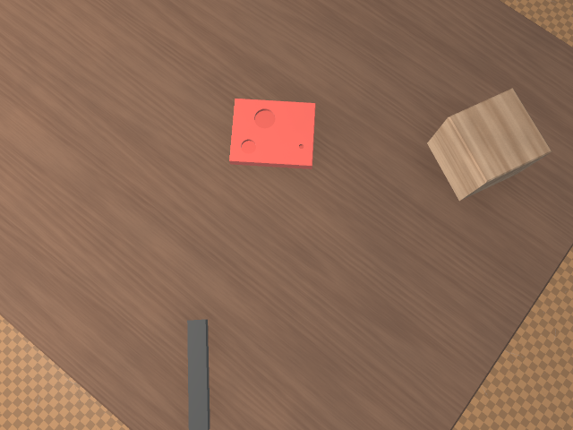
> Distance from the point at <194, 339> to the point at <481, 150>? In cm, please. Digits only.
26.6
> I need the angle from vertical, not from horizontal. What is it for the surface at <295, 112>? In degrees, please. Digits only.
90
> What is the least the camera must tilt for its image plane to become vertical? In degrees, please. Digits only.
78
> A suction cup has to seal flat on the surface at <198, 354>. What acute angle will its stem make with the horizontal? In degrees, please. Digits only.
90
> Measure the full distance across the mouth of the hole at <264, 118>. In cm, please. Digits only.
1.8
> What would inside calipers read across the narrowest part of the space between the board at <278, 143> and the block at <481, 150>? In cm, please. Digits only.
10.1
